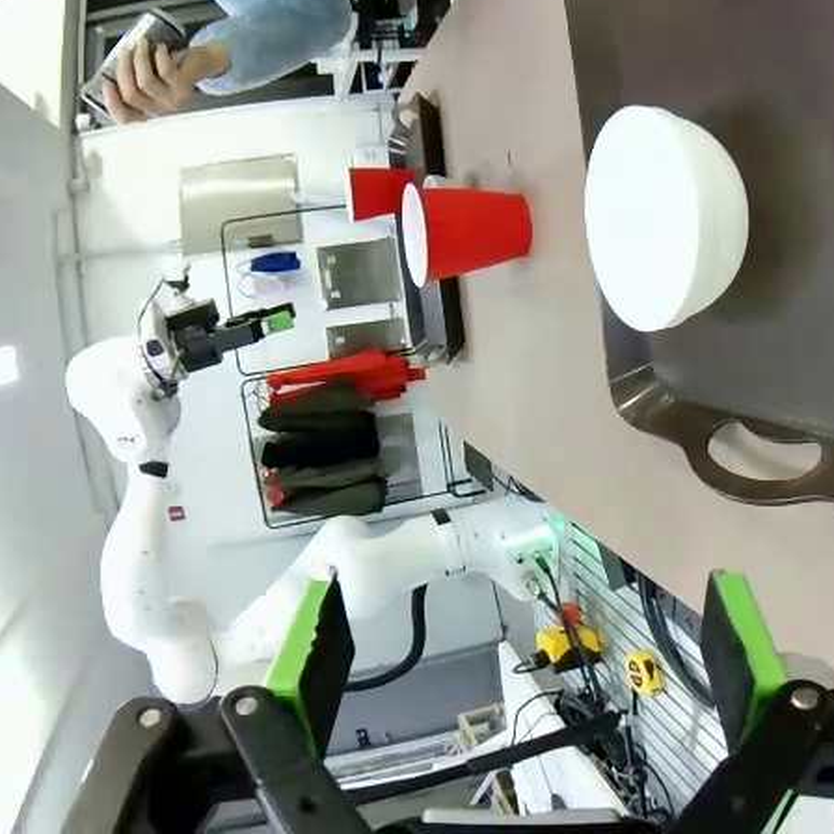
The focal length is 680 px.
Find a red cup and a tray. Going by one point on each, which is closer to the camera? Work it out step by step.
Red cup: pixel (457, 229), depth ≈ 58.3 cm
Tray: pixel (812, 53), depth ≈ 24.9 cm
Depths: 24.9 < 58.3
Closer to the camera: tray
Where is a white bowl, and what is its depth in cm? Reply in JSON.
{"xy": [663, 200], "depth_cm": 30.0}
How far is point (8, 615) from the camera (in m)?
2.343
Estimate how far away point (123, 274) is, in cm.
367.2
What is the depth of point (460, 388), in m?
1.004
